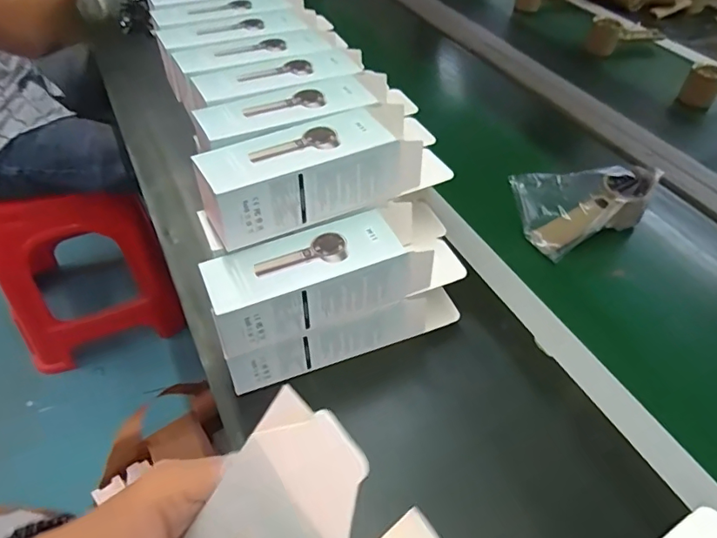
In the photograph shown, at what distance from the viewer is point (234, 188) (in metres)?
0.377

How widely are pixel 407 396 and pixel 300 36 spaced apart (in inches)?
15.56

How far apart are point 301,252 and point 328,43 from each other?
0.258m

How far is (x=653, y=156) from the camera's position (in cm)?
72.7

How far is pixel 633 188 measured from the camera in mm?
595

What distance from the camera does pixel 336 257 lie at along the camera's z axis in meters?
0.418

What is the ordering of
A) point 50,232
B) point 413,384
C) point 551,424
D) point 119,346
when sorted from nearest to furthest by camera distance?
point 551,424 < point 413,384 < point 50,232 < point 119,346

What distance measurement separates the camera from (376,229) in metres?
0.439

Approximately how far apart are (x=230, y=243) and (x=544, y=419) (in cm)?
31.0

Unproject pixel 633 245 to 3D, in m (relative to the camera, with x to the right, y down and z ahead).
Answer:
(0.333, -0.029, 0.609)

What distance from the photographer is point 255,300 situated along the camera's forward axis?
38.4 centimetres

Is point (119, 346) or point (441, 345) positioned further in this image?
point (119, 346)

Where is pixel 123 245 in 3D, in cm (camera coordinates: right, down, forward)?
(-53.5, -5.2, 116.3)

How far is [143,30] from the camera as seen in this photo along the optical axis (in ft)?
3.170

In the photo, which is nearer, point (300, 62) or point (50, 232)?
point (300, 62)

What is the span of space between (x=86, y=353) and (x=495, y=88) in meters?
1.357

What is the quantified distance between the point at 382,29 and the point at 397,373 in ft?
3.718

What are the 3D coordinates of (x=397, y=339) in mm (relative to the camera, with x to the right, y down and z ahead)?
(38, 70, 499)

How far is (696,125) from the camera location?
0.876 metres

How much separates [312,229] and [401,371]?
0.166m

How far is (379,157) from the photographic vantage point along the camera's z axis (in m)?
0.430

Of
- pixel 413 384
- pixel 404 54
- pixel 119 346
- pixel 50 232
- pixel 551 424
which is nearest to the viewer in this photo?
pixel 551 424

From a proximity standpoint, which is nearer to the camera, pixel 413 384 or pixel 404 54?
pixel 413 384
